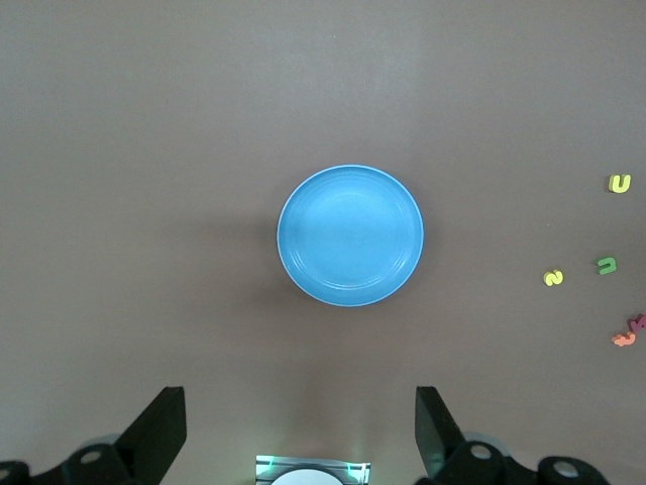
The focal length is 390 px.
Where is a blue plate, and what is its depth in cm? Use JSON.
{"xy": [350, 227], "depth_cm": 54.1}
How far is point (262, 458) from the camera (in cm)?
65.5
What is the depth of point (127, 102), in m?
0.500
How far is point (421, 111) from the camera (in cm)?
50.6
